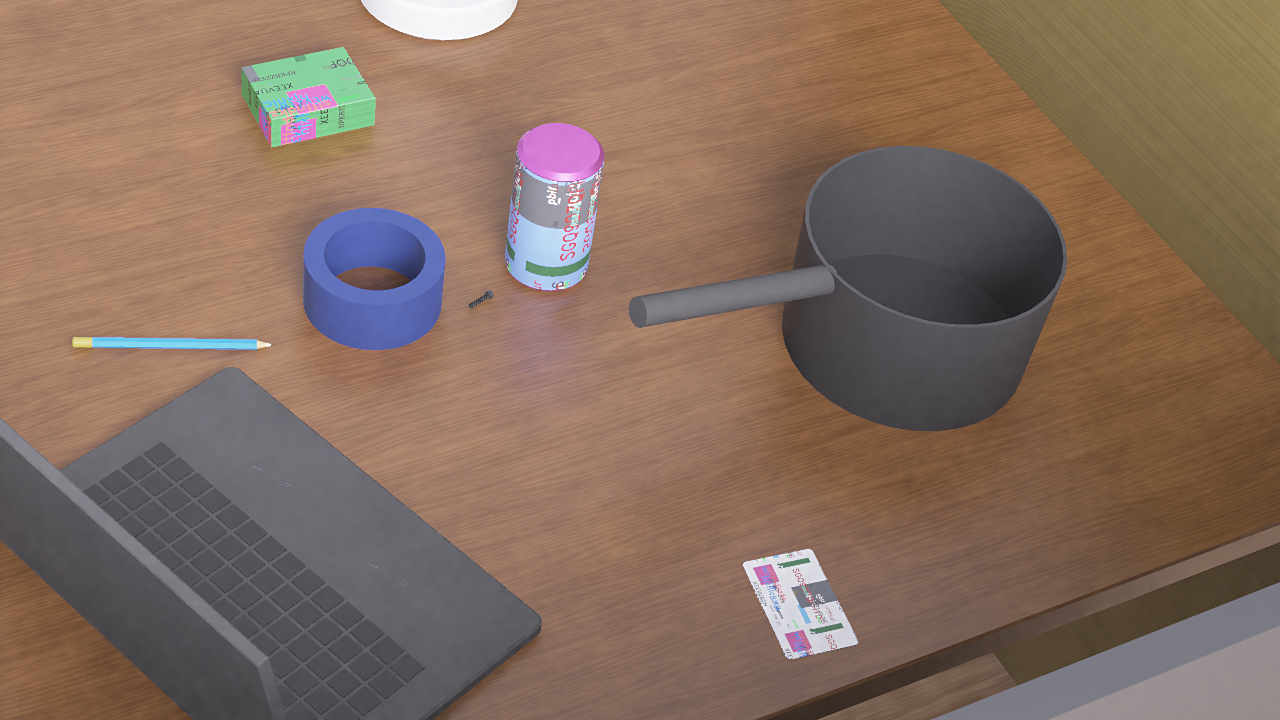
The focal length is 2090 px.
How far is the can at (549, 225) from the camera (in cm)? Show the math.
Physical size ≈ 13.2 cm
Endpoints: (541, 289), (564, 124)
Size in the image = √((564 − 541)² + (289 − 124)²) = 167 px
Depth = focal length × physical size / size in the image = 2090 × 13.2 / 167 = 165.2 cm
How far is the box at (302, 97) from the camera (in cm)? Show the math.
Physical size ≈ 9.9 cm
Endpoints: (249, 108), (367, 85)
Size in the image = √((367 − 249)² + (108 − 85)²) = 120 px
Depth = focal length × physical size / size in the image = 2090 × 9.9 / 120 = 172.4 cm
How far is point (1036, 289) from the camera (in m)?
1.625
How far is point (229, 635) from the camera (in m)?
1.128
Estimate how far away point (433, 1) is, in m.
1.817
